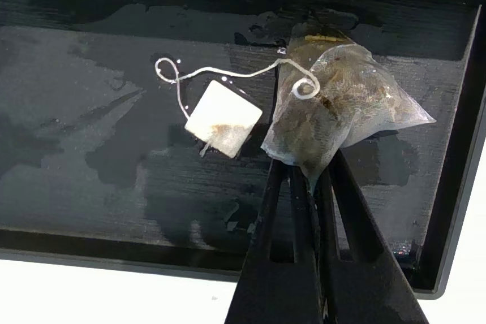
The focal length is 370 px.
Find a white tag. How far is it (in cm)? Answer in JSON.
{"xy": [226, 116], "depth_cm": 13.4}
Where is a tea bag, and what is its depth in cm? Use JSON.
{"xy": [361, 104], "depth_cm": 10.2}
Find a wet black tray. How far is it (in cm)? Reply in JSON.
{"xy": [64, 178], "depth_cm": 14.0}
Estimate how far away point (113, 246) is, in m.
0.15
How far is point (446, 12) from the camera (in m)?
0.13
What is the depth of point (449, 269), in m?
0.14
